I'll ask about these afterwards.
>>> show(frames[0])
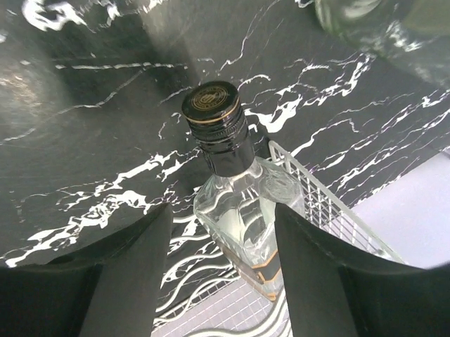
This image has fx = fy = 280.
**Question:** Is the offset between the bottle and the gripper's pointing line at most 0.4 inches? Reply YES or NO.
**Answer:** NO

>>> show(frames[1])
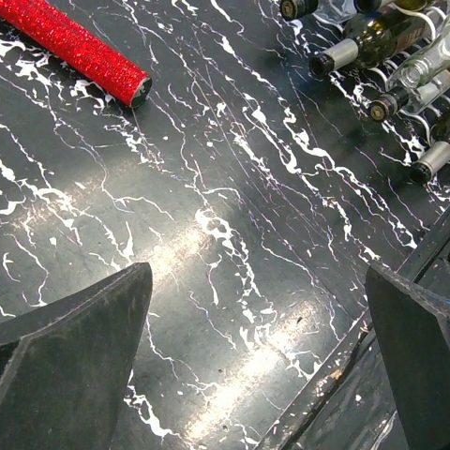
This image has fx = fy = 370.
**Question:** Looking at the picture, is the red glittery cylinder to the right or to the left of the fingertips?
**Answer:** left

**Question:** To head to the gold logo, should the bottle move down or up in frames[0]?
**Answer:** up

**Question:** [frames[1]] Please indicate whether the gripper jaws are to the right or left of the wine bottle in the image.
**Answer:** left

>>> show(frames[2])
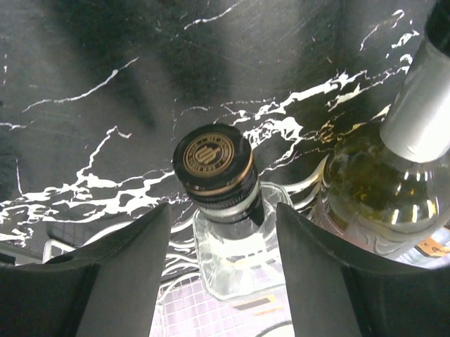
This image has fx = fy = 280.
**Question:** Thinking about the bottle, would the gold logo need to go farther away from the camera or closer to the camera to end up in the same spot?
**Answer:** farther

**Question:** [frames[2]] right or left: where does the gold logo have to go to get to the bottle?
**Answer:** right

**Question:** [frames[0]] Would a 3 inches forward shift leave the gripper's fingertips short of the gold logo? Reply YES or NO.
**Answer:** NO

